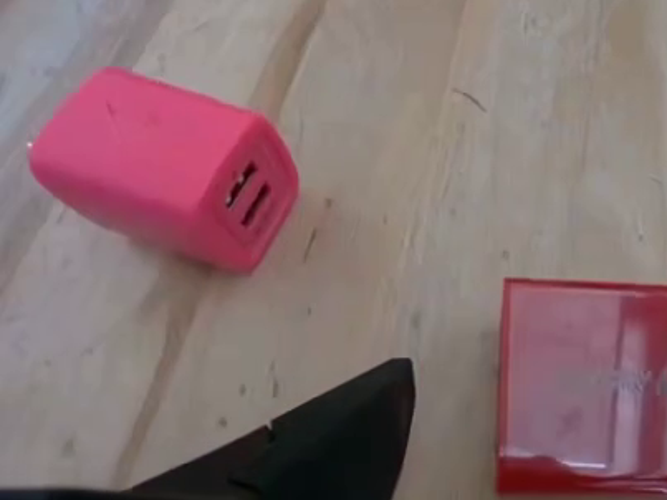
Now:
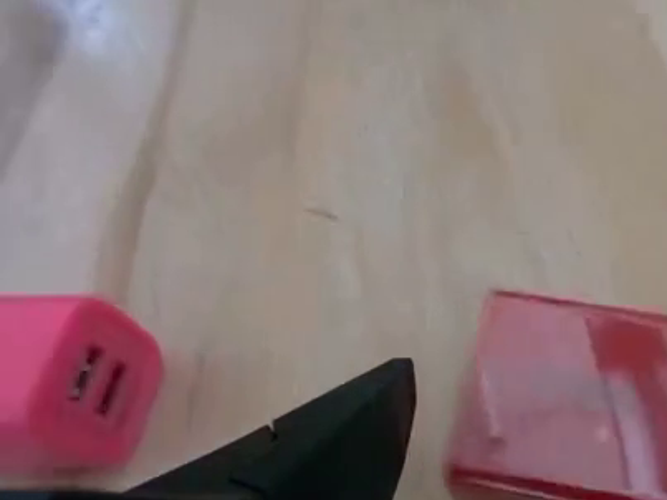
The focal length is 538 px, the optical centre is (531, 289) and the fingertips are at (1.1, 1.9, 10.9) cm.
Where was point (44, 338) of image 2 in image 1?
[221, 145]
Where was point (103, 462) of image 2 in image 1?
[235, 268]
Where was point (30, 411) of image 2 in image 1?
[199, 207]
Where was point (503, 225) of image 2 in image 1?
[642, 167]
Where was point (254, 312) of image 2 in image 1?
[384, 175]
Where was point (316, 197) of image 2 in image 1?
[469, 81]
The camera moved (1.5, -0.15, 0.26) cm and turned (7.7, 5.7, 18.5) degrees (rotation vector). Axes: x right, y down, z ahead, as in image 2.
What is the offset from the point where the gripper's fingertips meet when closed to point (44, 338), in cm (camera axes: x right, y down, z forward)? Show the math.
Same point in image 1: (221, 145)
Lens distortion: small
Corrected for the turn = (221, 145) rotated by (-7.7, -5.7, -18.5) degrees = (131, 331)
Shift in x = 131 − 44 = 87 px
Pixels from centre = 131 − 531 = -400 px
Depth = (focal length × move right − pixels from centre × move ahead) ÷ shift = (538 × 1.5 − (-400) × 0.26) ÷ 87 = (807 − (-104)) ÷ 87 = 911 ÷ 87 = 10.5 cm
Right of the camera = (x − centre x) × depth ÷ focal length = (44 − 531) × 10.5 ÷ 538 = -9.5 cm
Down from the camera = (y − centre y) × depth ÷ focal length = (338 − 289) × 10.5 ÷ 538 = 1.0 cm
From the fingertips = (right, down, depth) − fingertips = (-9.5, 1.0, 10.5) − (1.1, 1.9, 10.9) = (-10.6, -0.9, -0.4) cm
Between the fingers? no
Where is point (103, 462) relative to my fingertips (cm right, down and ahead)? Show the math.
Same point in image 1: (235, 268)
Lens distortion: small
Corrected for the turn = (235, 268) rotated by (-7.7, -5.7, -18.5) degrees = (178, 452)
Shift in x = 178 − 103 = 75 px
Pixels from centre = 178 − 531 = -353 px
Depth = (focal length × move right − pixels from centre × move ahead) ÷ shift = (538 × 1.5 − (-353) × 0.26) ÷ 75 = (807 − (-91.78)) ÷ 75 = 898.78 ÷ 75 = 12.0 cm
Right of the camera ≈ -9.7 cm
Down from the camera ≈ 3.9 cm
From the fingertips = (right, down, depth) − fingertips = (-9.7, 3.9, 12.0) − (1.1, 1.9, 10.9) = (-10.8, 2.0, 1.1) cm
Between the fingers? no
